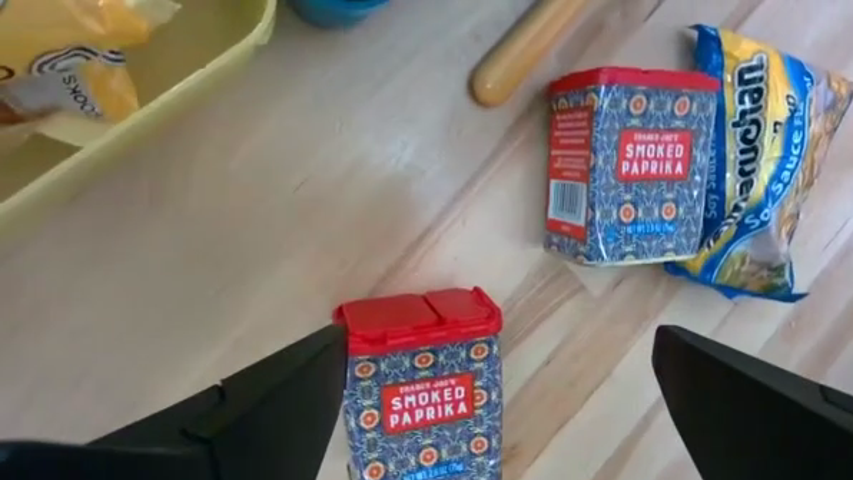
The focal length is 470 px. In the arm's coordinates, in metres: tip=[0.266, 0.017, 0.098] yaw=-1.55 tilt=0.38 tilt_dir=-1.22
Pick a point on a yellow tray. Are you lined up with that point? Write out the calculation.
Yellow tray: at (198, 49)
Going straight down, the gripper lands at: (398, 252)
Offset right in the picture ≈ -0.072 m
Offset up in the picture ≈ 0.083 m
Picture right, in the arm's axes = (cos(yaw), sin(yaw)) = (cos(-1.55), sin(-1.55)) = (0.021, -1.000)
Picture up, in the arm's axes = (-sin(yaw), cos(yaw)) = (1.000, 0.021)
Move = offset right × picture right + offset up × picture up = -0.072 × (0.021, -1.000) + 0.083 × (1.000, 0.021) = (0.081, 0.074) m
Target = tip + move = (0.266, 0.017) + (0.081, 0.074) = (0.347, 0.091) m
Length of the move = √(0.081² + 0.074²) = 0.110 m
Lined up (within 0.02 m)? 0.110 ≥ 0.02, so no
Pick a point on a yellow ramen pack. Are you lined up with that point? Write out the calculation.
Yellow ramen pack: at (783, 99)
Going straight down, the gripper lands at: (398, 252)
Offset right in the picture ≈ 0.180 m
Offset up in the picture ≈ 0.068 m
Picture right, in the arm's axes = (cos(yaw), sin(yaw)) = (cos(-1.55), sin(-1.55)) = (0.021, -1.000)
Picture up, in the arm's axes = (-sin(yaw), cos(yaw)) = (1.000, 0.021)
Move = offset right × picture right + offset up × picture up = 0.180 × (0.021, -1.000) + 0.068 × (1.000, 0.021) = (0.072, -0.179) m
Target = tip + move = (0.266, 0.017) + (0.072, -0.179) = (0.338, -0.162) m
Length of the move = √(0.072² + (-0.179)²) = 0.193 m
Lined up (within 0.02 m)? 0.193 ≥ 0.02, so no
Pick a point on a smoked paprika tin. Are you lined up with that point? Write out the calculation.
Smoked paprika tin: at (631, 113)
Going straight down, the gripper lands at: (398, 252)
Offset right in the picture ≈ 0.089 m
Offset up in the picture ≈ 0.059 m
Picture right, in the arm's axes = (cos(yaw), sin(yaw)) = (cos(-1.55), sin(-1.55)) = (0.021, -1.000)
Picture up, in the arm's axes = (-sin(yaw), cos(yaw)) = (1.000, 0.021)
Move = offset right × picture right + offset up × picture up = 0.089 × (0.021, -1.000) + 0.059 × (1.000, 0.021) = (0.061, -0.088) m
Target = tip + move = (0.266, 0.017) + (0.061, -0.088) = (0.327, -0.071) m
Length of the move = √(0.061² + (-0.088)²) = 0.107 m
Lined up (within 0.02 m)? 0.107 ≥ 0.02, so no
